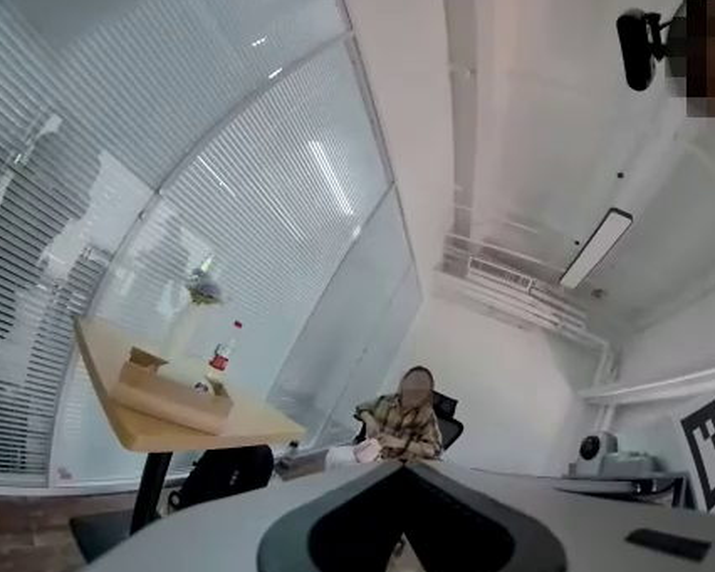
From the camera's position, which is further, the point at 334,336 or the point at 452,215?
the point at 452,215

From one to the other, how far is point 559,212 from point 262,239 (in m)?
3.16

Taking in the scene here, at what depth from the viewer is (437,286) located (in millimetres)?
4143

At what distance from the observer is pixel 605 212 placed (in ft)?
6.66

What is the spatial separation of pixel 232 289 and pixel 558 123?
292.2 centimetres

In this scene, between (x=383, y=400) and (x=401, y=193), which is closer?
(x=383, y=400)

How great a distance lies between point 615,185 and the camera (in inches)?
69.11

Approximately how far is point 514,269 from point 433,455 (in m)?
3.19

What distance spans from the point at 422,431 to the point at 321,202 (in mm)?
1459

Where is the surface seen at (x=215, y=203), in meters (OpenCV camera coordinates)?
(-0.562, -0.338, 0.981)

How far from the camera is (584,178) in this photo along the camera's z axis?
1978mm

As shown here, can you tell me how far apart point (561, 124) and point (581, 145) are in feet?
0.90

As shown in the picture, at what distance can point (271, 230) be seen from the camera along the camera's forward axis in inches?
49.55

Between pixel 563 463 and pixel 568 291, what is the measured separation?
2664mm

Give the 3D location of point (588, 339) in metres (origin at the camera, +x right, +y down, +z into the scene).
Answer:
(3.374, 0.648, 2.748)

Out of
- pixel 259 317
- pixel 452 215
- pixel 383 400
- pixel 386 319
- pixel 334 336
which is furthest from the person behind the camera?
pixel 452 215

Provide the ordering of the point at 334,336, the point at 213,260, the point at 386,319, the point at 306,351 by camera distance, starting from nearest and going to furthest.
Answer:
the point at 213,260
the point at 306,351
the point at 334,336
the point at 386,319

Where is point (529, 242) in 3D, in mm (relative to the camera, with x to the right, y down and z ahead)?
(2385, -717, 3132)

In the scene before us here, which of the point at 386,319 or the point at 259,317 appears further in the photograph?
the point at 386,319

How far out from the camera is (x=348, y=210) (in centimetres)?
172.9

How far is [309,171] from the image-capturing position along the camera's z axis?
4.402ft

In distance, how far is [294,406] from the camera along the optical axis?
182.7 centimetres

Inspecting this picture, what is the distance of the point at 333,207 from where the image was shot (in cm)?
159.3
